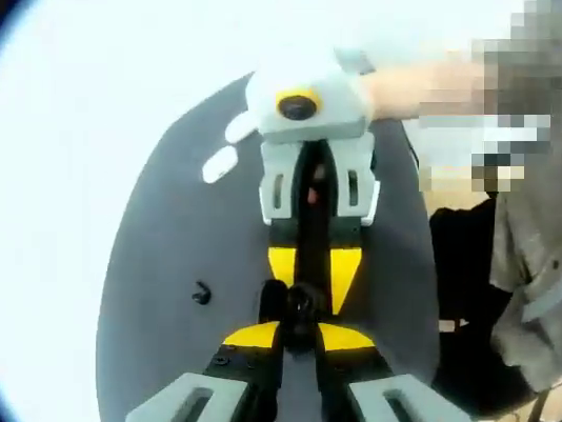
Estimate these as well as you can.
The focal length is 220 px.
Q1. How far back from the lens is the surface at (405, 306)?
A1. About 12.9 centimeters from the camera.

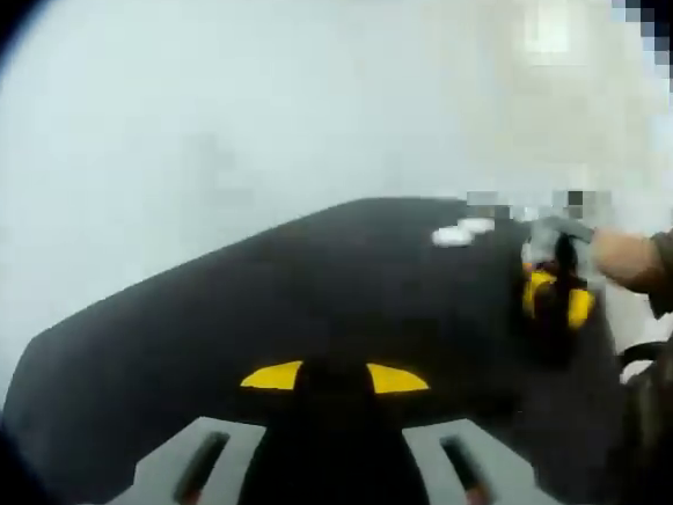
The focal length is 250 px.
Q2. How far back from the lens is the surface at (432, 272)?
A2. About 28.8 centimeters from the camera.

